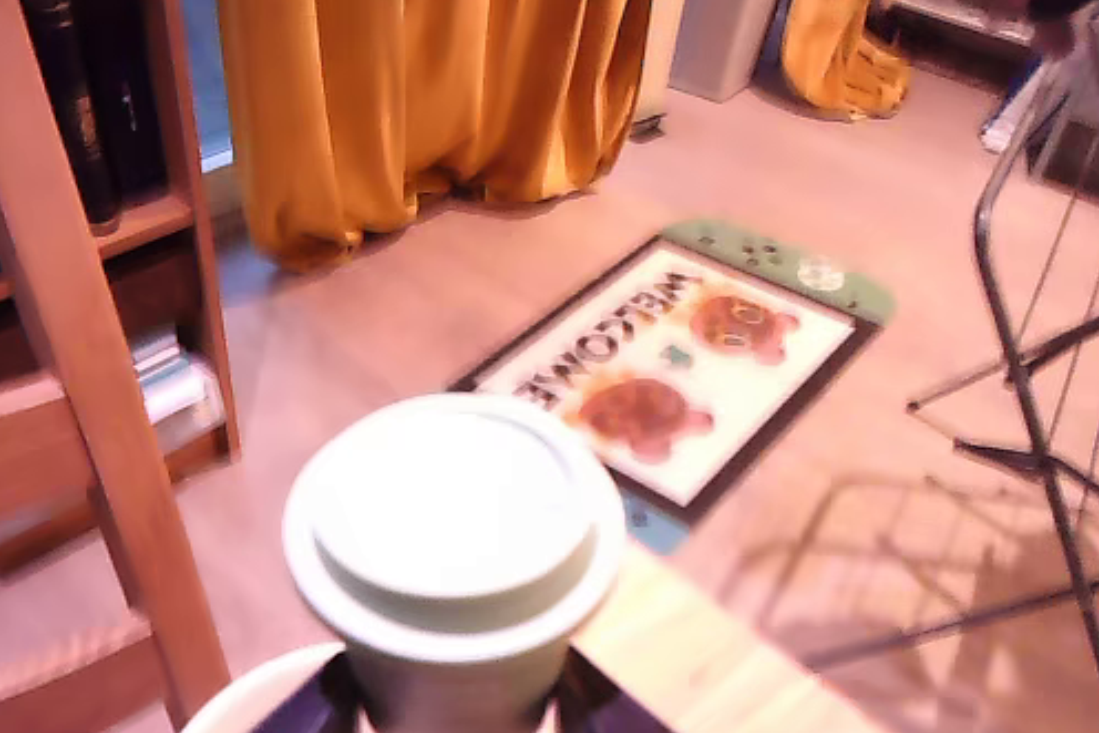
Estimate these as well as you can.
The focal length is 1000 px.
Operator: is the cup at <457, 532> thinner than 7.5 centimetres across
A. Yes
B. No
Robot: A
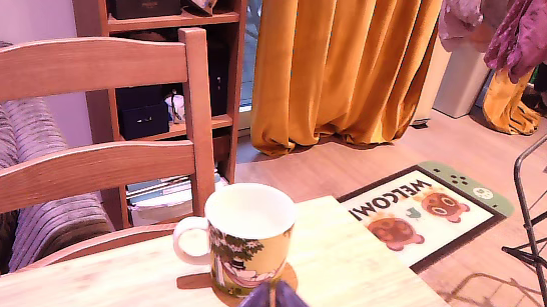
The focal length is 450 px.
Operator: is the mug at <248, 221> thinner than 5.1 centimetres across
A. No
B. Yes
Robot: A
